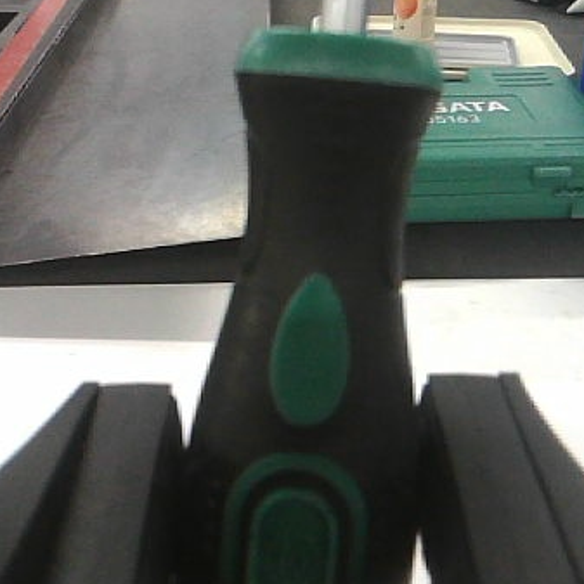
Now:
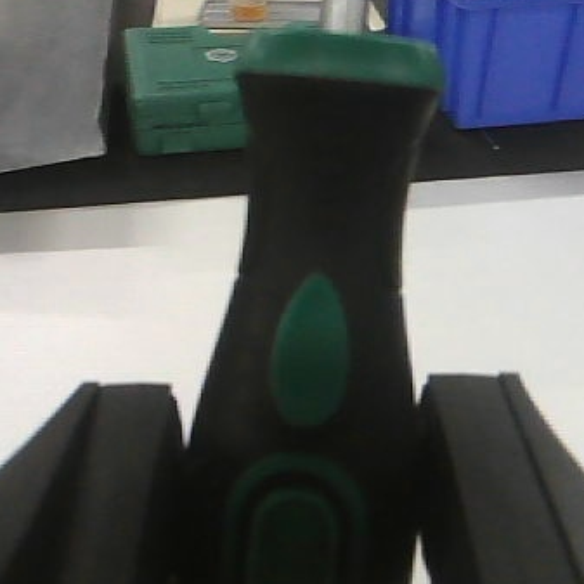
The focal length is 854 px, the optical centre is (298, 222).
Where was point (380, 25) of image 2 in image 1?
[568, 71]
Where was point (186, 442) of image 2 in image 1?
on the gripper
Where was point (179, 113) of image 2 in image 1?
hidden
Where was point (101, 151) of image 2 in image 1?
hidden
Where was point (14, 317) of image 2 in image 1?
hidden
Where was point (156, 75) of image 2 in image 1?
hidden
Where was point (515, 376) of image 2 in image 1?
on the gripper
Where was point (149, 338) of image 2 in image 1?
hidden
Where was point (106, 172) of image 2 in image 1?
hidden
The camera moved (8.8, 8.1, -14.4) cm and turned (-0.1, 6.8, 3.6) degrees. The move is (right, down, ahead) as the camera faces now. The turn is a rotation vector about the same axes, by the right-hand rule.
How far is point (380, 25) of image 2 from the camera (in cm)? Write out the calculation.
Same point in image 1: (568, 71)
Lens distortion: small
With the camera's turn undone = (568, 71) rotated by (0.1, -6.8, -3.6) degrees = (451, 61)
Disparity in x = 451 − 380 = 71 px
Pixels from centre = 451 − 298 = 153 px
Depth = (focal length × move right − pixels from centre × move ahead) / disparity = (854 × 8.8 − 153 × (-14.4)) / 71 = (7515.2 − (-2203.2)) / 71 = 9718.4 / 71 = 136.9 cm
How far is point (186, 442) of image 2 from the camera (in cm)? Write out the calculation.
Same point in image 1: it moves with the camera, so can't triangulate
Depth by eye ≈ 10.5 cm
